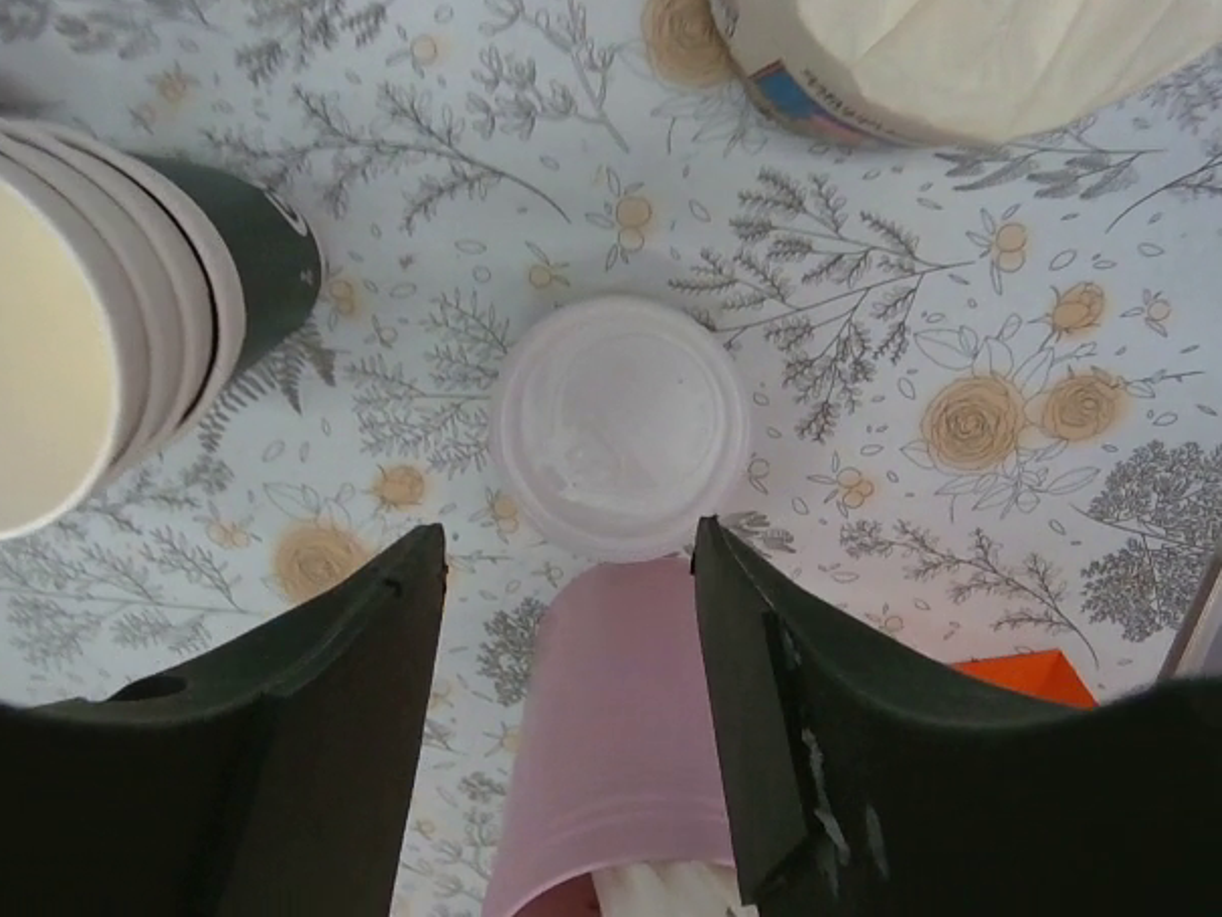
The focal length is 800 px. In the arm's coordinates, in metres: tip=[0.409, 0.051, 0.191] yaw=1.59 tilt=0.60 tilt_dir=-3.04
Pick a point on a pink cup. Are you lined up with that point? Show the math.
Pink cup: at (619, 786)
Where the gripper would land if it went straight down: (597, 389)
Gap right in the image ≈ 0.010 m
Gap up in the image ≈ -0.090 m
Image right, in the arm's axes = (cos(yaw), sin(yaw)) = (cos(1.59), sin(1.59)) = (-0.019, 1.000)
Image up, in the arm's axes = (-sin(yaw), cos(yaw)) = (-1.000, -0.019)
Move = gap right × image right + gap up × image up = 0.010 × (-0.019, 1.000) + (-0.090) × (-1.000, -0.019) = (0.090, 0.012) m
Goal = tip + move = (0.409, 0.051) + (0.090, 0.012) = (0.499, 0.063) m
Distance to move = √(0.090² + 0.012²) = 0.091 m
Lined up (within 0.02 m)? 0.091 ≥ 0.02, so no
